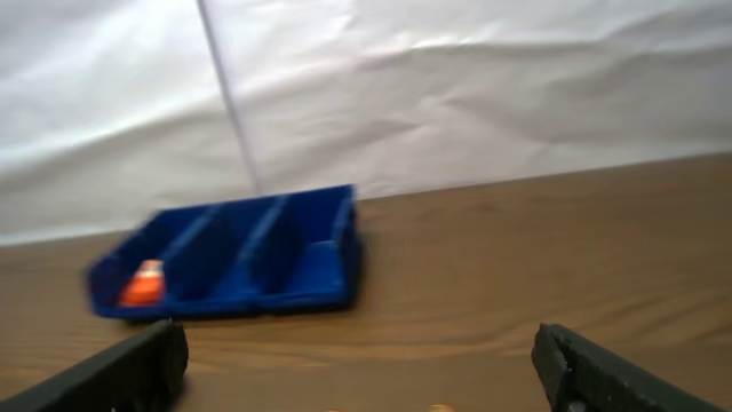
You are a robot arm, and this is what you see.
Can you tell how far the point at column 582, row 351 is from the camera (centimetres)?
It's 8.2 cm away.
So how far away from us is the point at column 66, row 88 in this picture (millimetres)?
I'd estimate 611 mm.
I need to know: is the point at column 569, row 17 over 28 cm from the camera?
Yes
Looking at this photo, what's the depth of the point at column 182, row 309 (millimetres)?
Maybe 408 mm.
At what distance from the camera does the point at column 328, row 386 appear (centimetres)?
Close to 31.7 cm.
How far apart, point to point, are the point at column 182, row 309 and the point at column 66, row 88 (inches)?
My estimate is 18.5 in.
